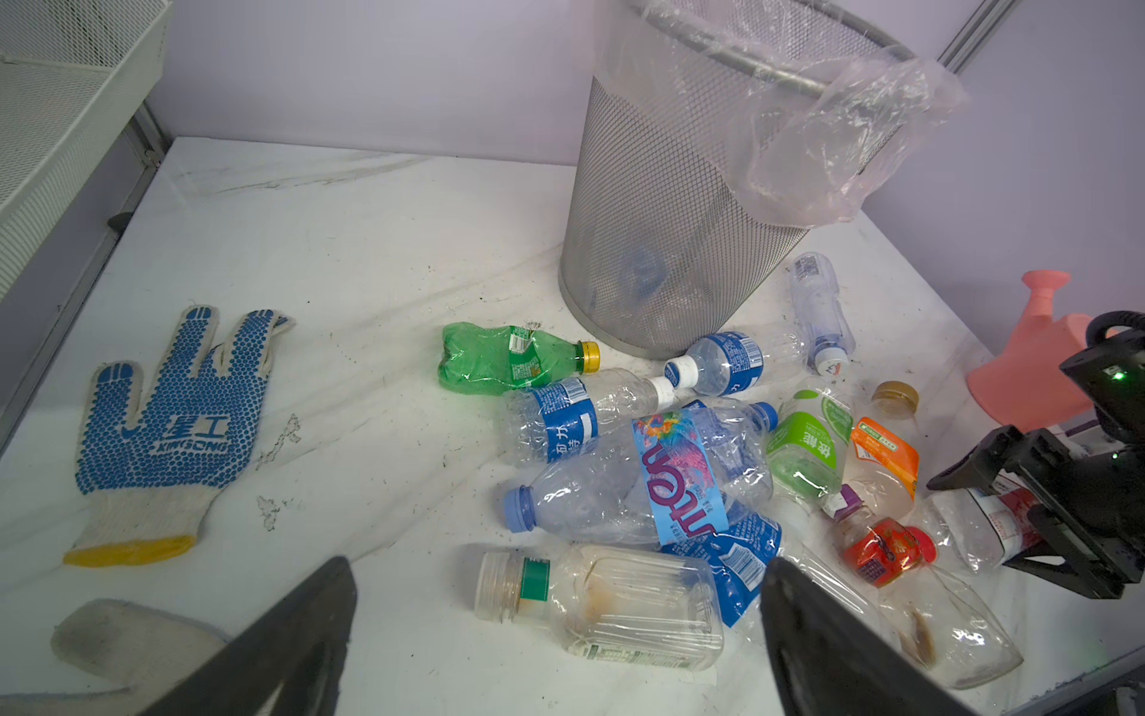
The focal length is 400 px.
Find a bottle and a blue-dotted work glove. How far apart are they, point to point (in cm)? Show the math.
Bottle: pixel (626, 605), depth ~ 26.9 cm
Blue-dotted work glove: pixel (161, 458), depth ~ 30.3 cm
Offset across the image ~ 35.5 cm
Depth offset = 30.3 - 26.9 = 3.4 cm
Distance = sqrt(offset across the image**2 + depth offset**2) = sqrt(35.5**2 + 3.4**2) = 35.7 cm
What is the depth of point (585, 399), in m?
0.342
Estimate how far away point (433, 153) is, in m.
0.632
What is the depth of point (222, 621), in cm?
26.3
